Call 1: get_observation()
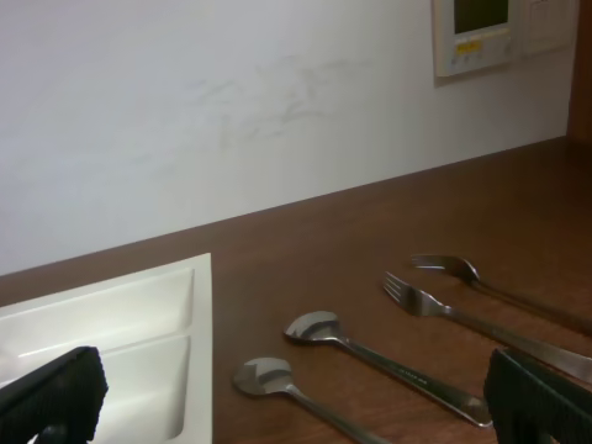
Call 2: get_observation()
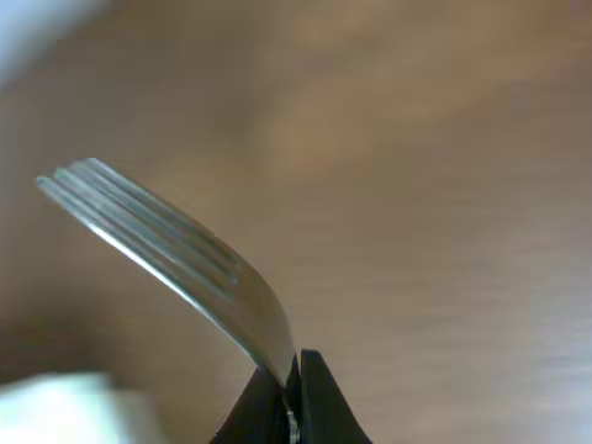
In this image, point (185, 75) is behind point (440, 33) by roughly 3.9 cm.
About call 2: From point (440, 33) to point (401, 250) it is 9.7 cm.
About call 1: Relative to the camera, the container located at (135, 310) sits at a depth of 41.4 cm.
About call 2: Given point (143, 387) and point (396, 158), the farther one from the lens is point (143, 387).
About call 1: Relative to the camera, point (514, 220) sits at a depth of 47.8 cm.
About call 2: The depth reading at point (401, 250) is 18.8 cm.
